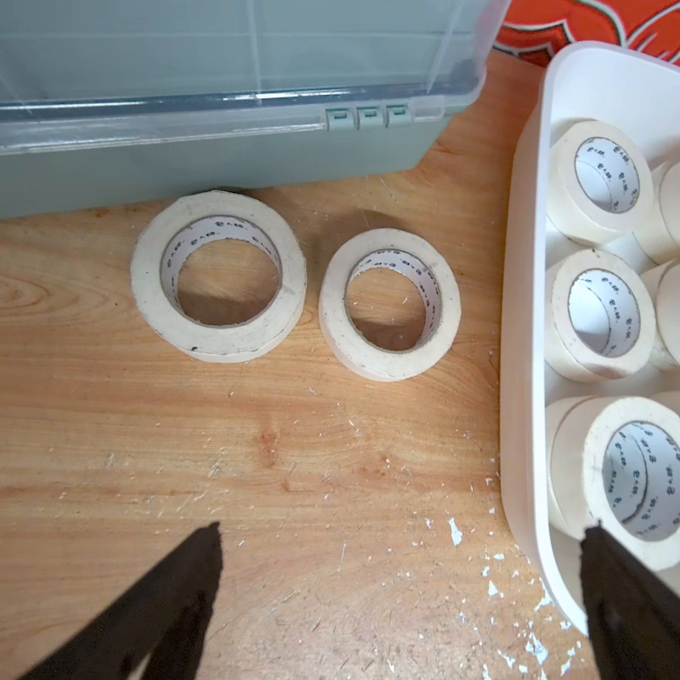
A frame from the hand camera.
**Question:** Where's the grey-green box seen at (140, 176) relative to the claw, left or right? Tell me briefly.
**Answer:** Left, as far as I can tell.

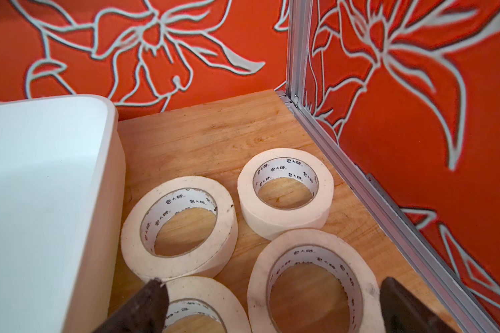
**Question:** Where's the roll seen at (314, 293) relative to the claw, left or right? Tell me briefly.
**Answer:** Right, as far as I can tell.

